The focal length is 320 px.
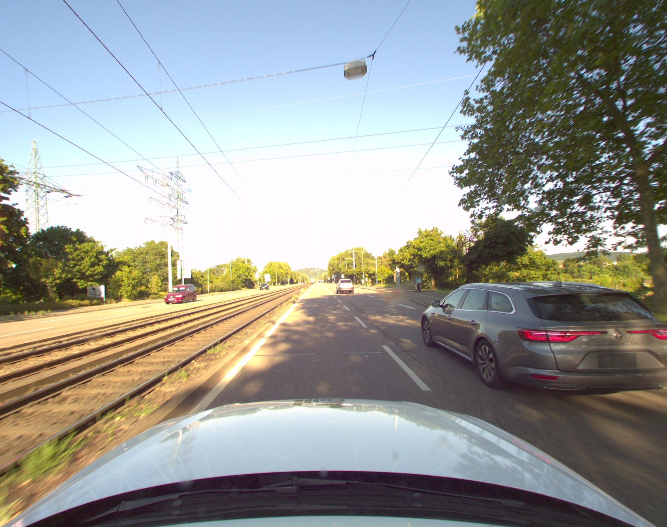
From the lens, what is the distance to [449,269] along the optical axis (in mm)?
32161

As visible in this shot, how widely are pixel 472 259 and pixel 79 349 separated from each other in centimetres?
1970

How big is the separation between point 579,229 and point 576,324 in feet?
37.8

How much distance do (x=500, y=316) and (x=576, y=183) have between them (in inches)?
373

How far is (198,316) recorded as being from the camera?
17.3m

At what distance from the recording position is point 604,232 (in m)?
11.4

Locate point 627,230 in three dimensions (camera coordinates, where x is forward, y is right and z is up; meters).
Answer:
(10.97, 9.53, 1.03)

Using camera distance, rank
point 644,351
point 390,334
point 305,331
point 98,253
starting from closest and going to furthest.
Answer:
point 644,351
point 390,334
point 305,331
point 98,253

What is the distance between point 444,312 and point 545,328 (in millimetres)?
2722

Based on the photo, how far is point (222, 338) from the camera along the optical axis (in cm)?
947

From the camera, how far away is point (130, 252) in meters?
51.7

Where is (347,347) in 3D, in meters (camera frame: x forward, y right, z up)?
(7.35, 0.29, -1.96)

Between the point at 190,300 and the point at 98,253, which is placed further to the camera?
the point at 98,253

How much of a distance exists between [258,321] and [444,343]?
29.4 ft

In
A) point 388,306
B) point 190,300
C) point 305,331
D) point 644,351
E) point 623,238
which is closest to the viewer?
point 644,351

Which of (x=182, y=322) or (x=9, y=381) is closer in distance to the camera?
(x=9, y=381)

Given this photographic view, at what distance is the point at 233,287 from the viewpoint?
78.1 m

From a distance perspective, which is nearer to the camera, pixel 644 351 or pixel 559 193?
pixel 644 351

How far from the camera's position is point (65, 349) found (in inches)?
331

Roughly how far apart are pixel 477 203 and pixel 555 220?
4.01 m

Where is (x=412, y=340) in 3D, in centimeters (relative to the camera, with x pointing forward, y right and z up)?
(807, 197, -195)

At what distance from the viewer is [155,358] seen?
7163 millimetres

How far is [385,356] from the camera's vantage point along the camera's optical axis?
20.9ft
